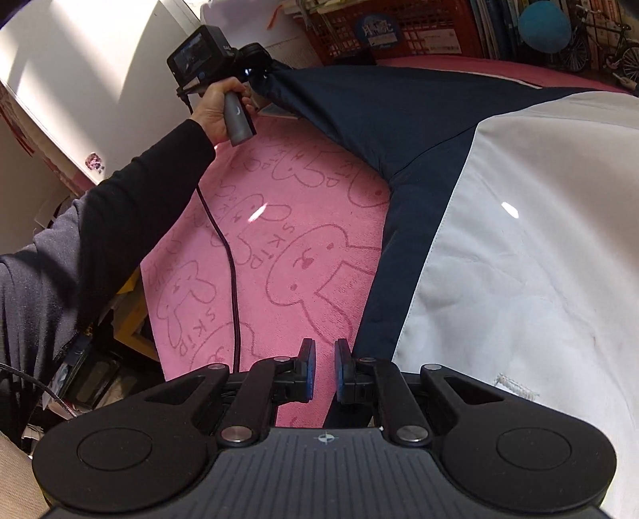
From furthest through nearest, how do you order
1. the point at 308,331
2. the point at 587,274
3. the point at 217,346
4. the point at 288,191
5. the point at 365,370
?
the point at 288,191, the point at 217,346, the point at 308,331, the point at 587,274, the point at 365,370

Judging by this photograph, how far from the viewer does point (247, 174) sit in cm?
41.2

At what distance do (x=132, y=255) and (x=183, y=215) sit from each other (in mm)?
151

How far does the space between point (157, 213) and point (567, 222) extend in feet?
1.333

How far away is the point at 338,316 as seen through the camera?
21.9 centimetres

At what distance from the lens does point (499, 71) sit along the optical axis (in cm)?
30.0

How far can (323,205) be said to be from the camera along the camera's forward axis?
0.964 feet

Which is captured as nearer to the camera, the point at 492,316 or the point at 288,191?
the point at 492,316

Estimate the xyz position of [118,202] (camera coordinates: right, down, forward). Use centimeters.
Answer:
(-24.1, -8.6, 28.4)

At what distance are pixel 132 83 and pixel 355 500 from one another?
2.026 feet

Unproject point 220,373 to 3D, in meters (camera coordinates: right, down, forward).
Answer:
(-0.032, 0.030, 0.085)

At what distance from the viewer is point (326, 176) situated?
0.318m

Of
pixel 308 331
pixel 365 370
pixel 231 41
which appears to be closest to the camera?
pixel 365 370

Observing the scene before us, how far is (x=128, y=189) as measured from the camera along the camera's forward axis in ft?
0.954

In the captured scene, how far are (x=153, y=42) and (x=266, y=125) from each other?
11.39 inches

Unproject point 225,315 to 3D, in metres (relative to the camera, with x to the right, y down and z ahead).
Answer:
(-0.095, 0.037, 0.276)

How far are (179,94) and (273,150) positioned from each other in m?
0.167

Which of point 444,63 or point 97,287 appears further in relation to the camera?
point 444,63

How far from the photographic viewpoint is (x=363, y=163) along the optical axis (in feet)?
0.994

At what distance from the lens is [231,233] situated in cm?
34.6

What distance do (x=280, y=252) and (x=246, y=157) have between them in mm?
251

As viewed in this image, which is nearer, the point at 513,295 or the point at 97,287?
the point at 513,295

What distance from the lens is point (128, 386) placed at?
0.888 meters
